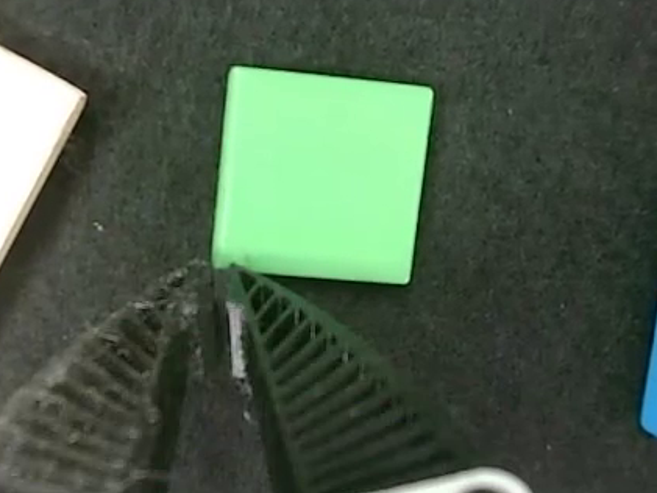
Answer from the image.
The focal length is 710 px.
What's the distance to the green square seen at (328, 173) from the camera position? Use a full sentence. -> The green square seen at (328, 173) is at a depth of 12.6 centimeters.
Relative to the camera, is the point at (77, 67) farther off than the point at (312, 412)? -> Yes.
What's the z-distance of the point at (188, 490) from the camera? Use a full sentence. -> Relative to the camera, the point at (188, 490) sits at a depth of 14.2 centimeters.
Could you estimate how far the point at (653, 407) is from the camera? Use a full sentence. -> The depth at the point at (653, 407) is 15.0 centimeters.
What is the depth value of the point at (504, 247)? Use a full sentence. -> The range from the camera to the point at (504, 247) is 14.3 centimeters.
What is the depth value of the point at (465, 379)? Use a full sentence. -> The distance from the camera to the point at (465, 379) comes out to 14.7 centimeters.
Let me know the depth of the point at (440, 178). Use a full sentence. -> The point at (440, 178) appears at a camera distance of 13.8 centimeters.
